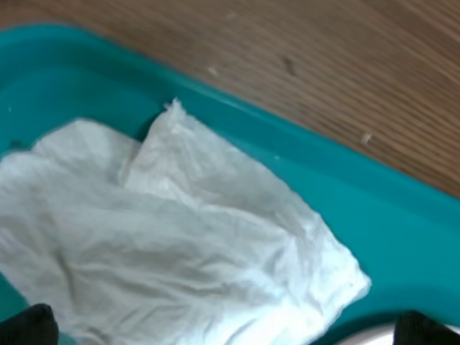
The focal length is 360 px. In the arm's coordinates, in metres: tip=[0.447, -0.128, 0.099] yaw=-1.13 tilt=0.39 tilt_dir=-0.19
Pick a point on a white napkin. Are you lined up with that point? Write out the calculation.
White napkin: at (195, 275)
Where the gripper would land: (183, 239)
Offset right in the image ≈ 0.006 m
Offset up in the image ≈ -0.018 m
Image right, in the arm's axes = (cos(yaw), sin(yaw)) = (cos(-1.13), sin(-1.13)) = (0.427, -0.904)
Image up, in the arm's axes = (-sin(yaw), cos(yaw)) = (0.904, 0.427)
Move = offset right * image right + offset up * image up = 0.006 * (0.427, -0.904) + (-0.018) * (0.904, 0.427) = (-0.014, -0.013) m
New position = tip + move = (0.447, -0.128) + (-0.014, -0.013) = (0.433, -0.141) m
Length of the move = sqrt((-0.014)^2 + (-0.013)^2) = 0.019 m
Lined up (within 0.02 m)? 0.019 < 0.02, so yes
